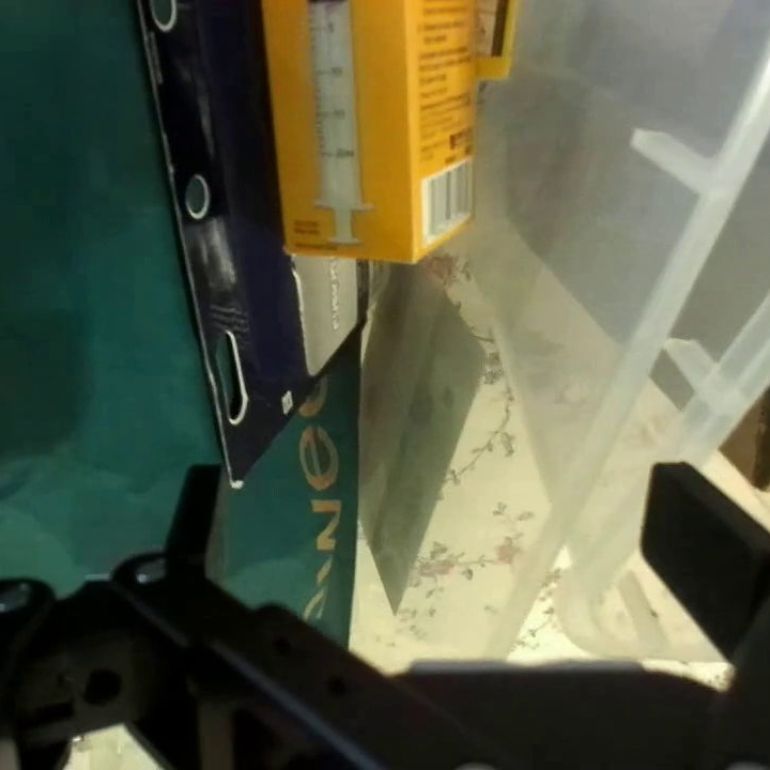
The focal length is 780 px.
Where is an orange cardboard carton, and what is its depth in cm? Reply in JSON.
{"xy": [380, 129], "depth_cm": 20.2}
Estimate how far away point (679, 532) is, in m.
0.15
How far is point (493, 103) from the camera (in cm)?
25.7
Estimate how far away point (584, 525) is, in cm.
24.1
